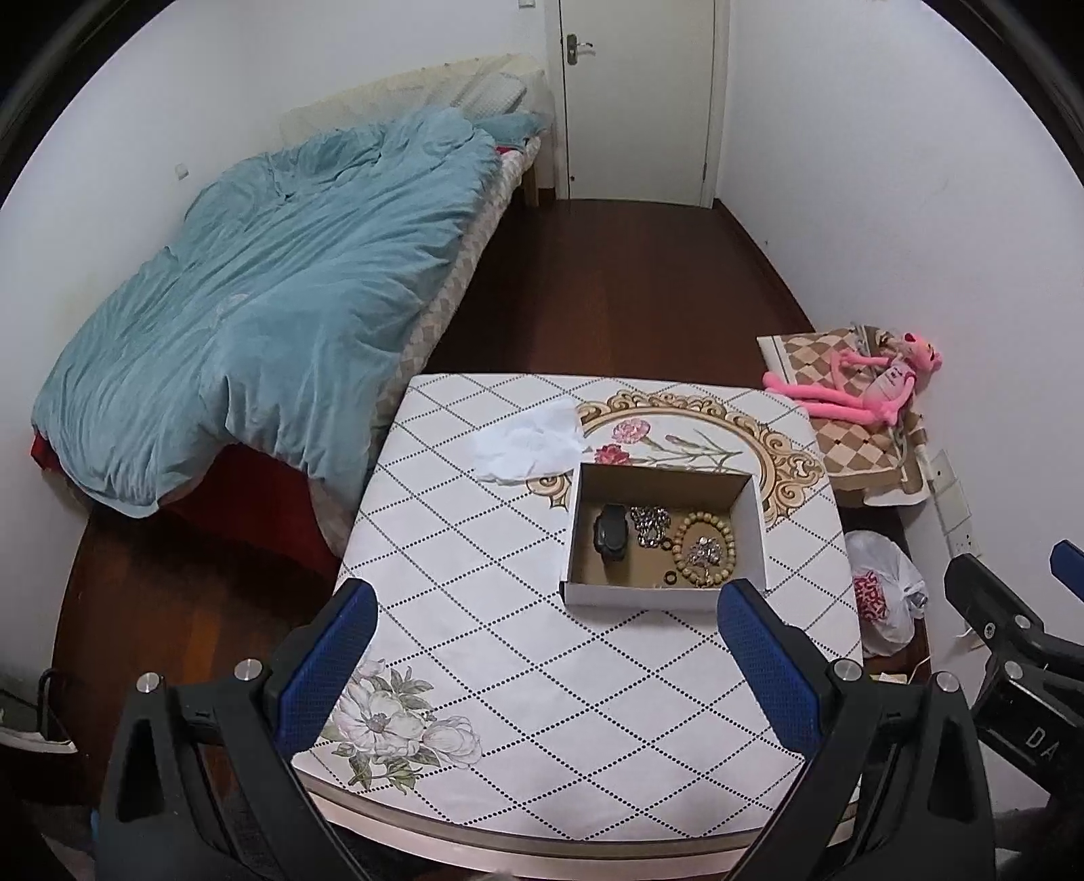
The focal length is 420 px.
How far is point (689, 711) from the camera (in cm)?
30.4
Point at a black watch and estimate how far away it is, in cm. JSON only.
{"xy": [610, 533], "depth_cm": 35.7}
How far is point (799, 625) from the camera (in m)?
0.34
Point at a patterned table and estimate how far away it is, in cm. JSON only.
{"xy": [515, 631], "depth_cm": 36.1}
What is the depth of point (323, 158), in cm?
124.2
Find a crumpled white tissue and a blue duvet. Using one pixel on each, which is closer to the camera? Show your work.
Crumpled white tissue: at (529, 441), depth: about 47.8 cm
Blue duvet: at (272, 305), depth: about 42.3 cm
Depths: 42.3 < 47.8
Closer to the camera: blue duvet
